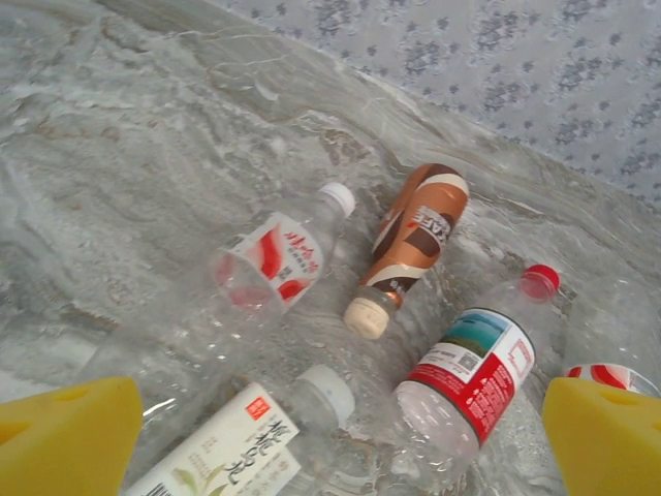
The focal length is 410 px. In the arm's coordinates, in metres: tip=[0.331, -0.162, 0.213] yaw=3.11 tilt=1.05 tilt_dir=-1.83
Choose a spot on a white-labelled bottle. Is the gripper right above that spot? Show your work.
White-labelled bottle: pixel (227, 444)
Where the gripper would land: (235, 456)
Gap right in the image ≈ -0.004 m
Gap up in the image ≈ 0.006 m
Image right, in the arm's axes = (cos(yaw), sin(yaw)) = (cos(3.11), sin(3.11)) = (-1.000, 0.032)
Image up, in the arm's axes = (-sin(yaw), cos(yaw)) = (-0.032, -1.000)
Move = gap right × image right + gap up × image up = -0.004 × (-1.000, 0.032) + 0.006 × (-0.032, -1.000) = (0.004, -0.006) m
New position = tip + move = (0.331, -0.162) + (0.004, -0.006) = (0.335, -0.168) m
Distance to move = √(0.004² + (-0.006)²) = 0.007 m
Lined up (within 0.02 m)? 0.007 < 0.02, so yes
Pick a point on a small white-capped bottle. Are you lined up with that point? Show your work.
Small white-capped bottle: pixel (274, 253)
Where the gripper would land: (235, 456)
Gap right in the image ≈ 0.005 m
Gap up in the image ≈ 0.113 m
Image right, in the arm's axes = (cos(yaw), sin(yaw)) = (cos(3.11), sin(3.11)) = (-1.000, 0.032)
Image up, in the arm's axes = (-sin(yaw), cos(yaw)) = (-0.032, -1.000)
Move = gap right × image right + gap up × image up = 0.005 × (-1.000, 0.032) + 0.113 × (-0.032, -1.000) = (-0.009, -0.113) m
New position = tip + move = (0.331, -0.162) + (-0.009, -0.113) = (0.322, -0.275) m
Distance to move = √((-0.009)² + (-0.113)²) = 0.113 m
Lined up (within 0.02 m)? 0.113 ≥ 0.02, so no
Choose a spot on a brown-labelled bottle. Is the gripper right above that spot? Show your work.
Brown-labelled bottle: pixel (418, 227)
Where the gripper would land: (235, 456)
Gap right in the image ≈ 0.120 m
Gap up in the image ≈ 0.168 m
Image right, in the arm's axes = (cos(yaw), sin(yaw)) = (cos(3.11), sin(3.11)) = (-1.000, 0.032)
Image up, in the arm's axes = (-sin(yaw), cos(yaw)) = (-0.032, -1.000)
Move = gap right × image right + gap up × image up = 0.120 × (-1.000, 0.032) + 0.168 × (-0.032, -1.000) = (-0.125, -0.164) m
New position = tip + move = (0.331, -0.162) + (-0.125, -0.164) = (0.206, -0.326) m
Distance to move = √((-0.125)² + (-0.164)²) = 0.206 m
Lined up (within 0.02 m)? 0.206 ≥ 0.02, so no
